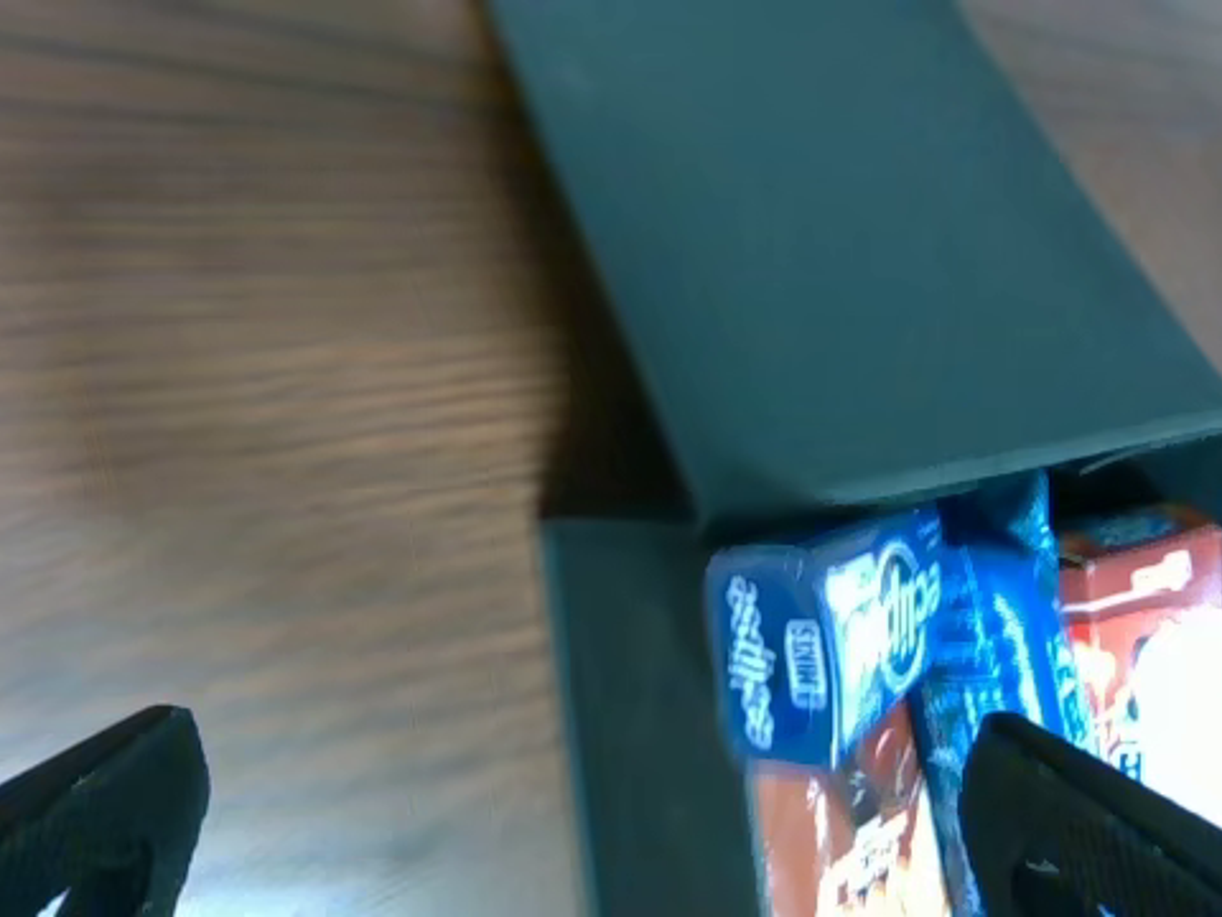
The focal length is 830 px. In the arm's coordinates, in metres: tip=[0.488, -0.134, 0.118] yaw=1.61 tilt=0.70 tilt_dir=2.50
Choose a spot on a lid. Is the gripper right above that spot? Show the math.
Lid: pixel (902, 329)
Where the gripper would land: (335, 624)
Offset right in the picture ≈ 0.125 m
Offset up in the picture ≈ 0.075 m
Picture right, in the arm's axes = (cos(yaw), sin(yaw)) = (cos(1.61), sin(1.61)) = (-0.039, 0.999)
Picture up, in the arm's axes = (-sin(yaw), cos(yaw)) = (-0.999, -0.039)
Move = offset right × picture right + offset up × picture up = 0.125 × (-0.039, 0.999) + 0.075 × (-0.999, -0.039) = (-0.080, 0.122) m
Goal = tip + move = (0.488, -0.134) + (-0.080, 0.122) = (0.408, -0.012) m
Distance to move = √((-0.080)² + 0.122²) = 0.146 m
Lined up (within 0.02 m)? 0.146 ≥ 0.02, so no
